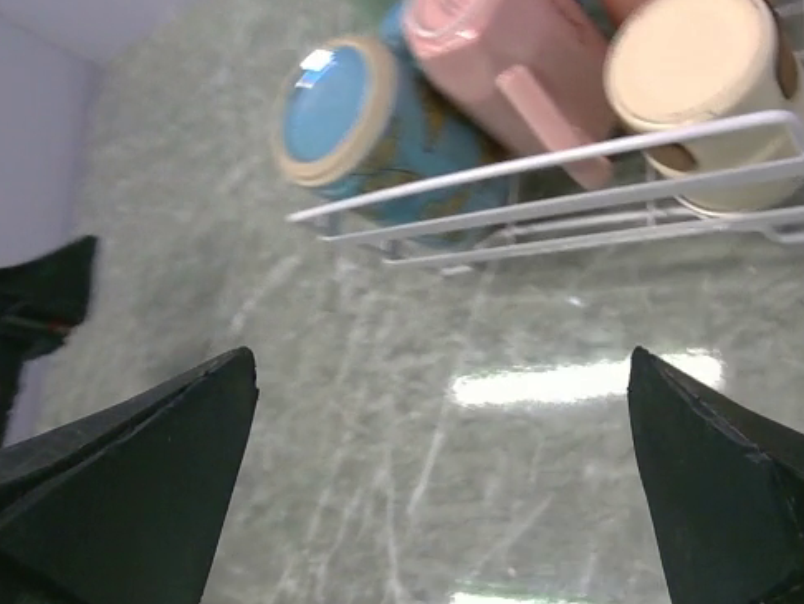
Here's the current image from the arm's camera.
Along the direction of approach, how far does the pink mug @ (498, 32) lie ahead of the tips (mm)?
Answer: 183 mm
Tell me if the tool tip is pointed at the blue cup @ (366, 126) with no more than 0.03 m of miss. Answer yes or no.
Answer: no
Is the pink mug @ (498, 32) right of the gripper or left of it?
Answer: right
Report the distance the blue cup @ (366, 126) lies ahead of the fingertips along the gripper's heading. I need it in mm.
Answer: 170 mm
